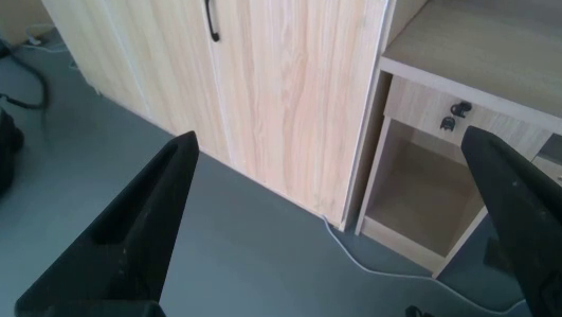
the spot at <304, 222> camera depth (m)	1.1
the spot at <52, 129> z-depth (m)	1.4
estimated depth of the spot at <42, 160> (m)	1.3
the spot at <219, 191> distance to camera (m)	1.2
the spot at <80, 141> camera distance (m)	1.3
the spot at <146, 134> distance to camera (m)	1.3
